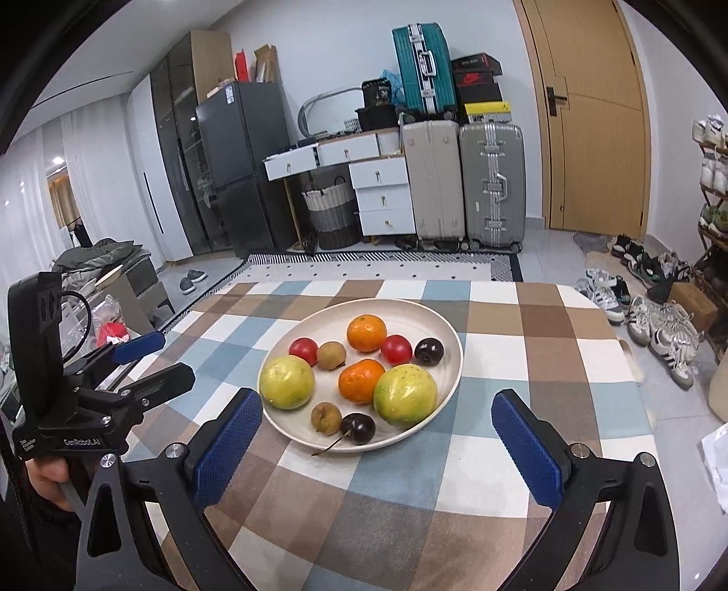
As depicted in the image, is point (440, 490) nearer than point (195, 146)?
Yes

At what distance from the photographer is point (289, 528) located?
0.152 m

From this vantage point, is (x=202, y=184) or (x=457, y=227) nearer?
(x=457, y=227)

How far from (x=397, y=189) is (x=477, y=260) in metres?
0.611

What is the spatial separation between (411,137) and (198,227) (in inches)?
86.77

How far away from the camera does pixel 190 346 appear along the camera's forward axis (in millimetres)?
373

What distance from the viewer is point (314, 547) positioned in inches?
5.47

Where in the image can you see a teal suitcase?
(423, 68)

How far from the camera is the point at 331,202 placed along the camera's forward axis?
5.536 feet

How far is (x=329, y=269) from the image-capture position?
5.292ft

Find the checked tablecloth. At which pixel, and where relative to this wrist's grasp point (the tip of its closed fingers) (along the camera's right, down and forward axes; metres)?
[523,346], offset (0.153, -0.004, 0.135)

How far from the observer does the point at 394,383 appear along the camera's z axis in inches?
7.54

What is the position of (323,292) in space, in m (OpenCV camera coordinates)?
(-0.085, -0.035, 0.434)

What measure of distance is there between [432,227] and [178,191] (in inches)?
97.22

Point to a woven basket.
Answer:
[330, 209]

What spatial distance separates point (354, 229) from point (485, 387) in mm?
1757

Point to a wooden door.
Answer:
(587, 114)

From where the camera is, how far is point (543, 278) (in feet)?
3.917

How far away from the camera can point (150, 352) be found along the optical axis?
198mm

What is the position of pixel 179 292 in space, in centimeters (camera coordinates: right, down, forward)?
(-166.2, -19.3, 191.8)

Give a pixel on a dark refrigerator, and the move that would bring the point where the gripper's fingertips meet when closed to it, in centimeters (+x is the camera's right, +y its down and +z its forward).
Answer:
(237, 173), offset (-105.4, -110.0, 158.0)

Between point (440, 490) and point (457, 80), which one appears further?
point (457, 80)
